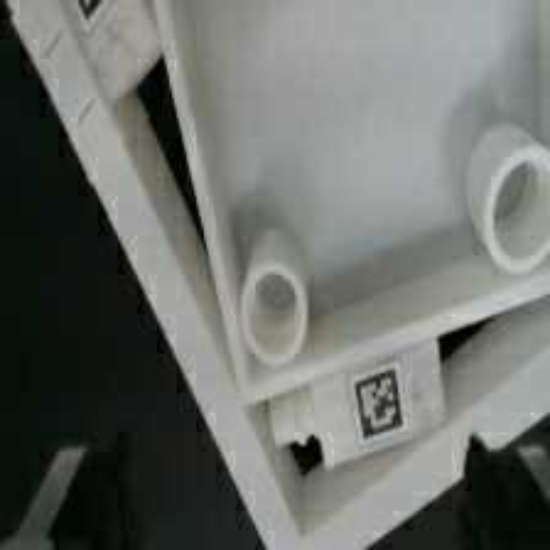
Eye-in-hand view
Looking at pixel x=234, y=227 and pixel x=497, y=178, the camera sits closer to pixel x=497, y=178.
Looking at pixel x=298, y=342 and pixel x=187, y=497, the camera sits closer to pixel x=298, y=342.
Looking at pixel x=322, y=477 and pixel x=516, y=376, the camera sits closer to pixel x=516, y=376.
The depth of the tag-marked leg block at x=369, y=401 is 8 in.
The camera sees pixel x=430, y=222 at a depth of 8 in.
